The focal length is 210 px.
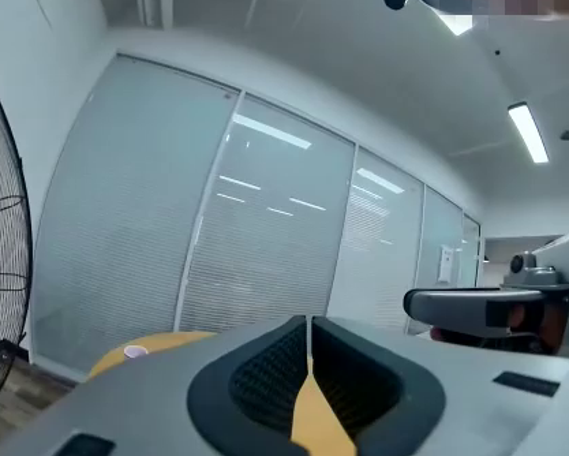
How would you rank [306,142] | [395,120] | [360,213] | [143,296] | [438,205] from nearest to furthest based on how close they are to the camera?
[143,296], [306,142], [360,213], [395,120], [438,205]

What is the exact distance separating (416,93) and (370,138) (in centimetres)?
122.1

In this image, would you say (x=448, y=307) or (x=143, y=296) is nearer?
(x=448, y=307)

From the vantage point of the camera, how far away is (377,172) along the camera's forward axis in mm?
1888

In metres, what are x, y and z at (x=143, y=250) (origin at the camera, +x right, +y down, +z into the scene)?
(-0.899, 0.150, 1.210)

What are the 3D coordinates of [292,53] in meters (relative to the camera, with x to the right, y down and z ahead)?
(0.036, -1.667, 1.601)

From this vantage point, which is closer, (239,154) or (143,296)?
(143,296)

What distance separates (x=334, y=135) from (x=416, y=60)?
1.51 m

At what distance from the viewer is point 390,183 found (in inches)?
76.80

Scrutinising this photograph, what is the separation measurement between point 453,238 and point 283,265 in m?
2.56

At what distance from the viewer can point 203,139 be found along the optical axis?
1.35 meters

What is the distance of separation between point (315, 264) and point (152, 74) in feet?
6.41

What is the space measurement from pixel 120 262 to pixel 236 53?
5.968ft

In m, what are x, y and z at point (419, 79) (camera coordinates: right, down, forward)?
(1.641, -1.854, 1.864)

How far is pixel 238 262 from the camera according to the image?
141.9 cm

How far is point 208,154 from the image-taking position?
4.472 feet

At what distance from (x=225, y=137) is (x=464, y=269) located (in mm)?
3684

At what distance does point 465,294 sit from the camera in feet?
0.37

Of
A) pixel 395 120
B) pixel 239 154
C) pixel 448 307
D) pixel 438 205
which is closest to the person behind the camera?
pixel 448 307

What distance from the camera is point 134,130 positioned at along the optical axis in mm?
1183

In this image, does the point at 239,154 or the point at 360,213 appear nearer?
the point at 239,154

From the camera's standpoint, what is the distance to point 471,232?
8.740 feet

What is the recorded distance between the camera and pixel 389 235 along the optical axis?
190.5 cm
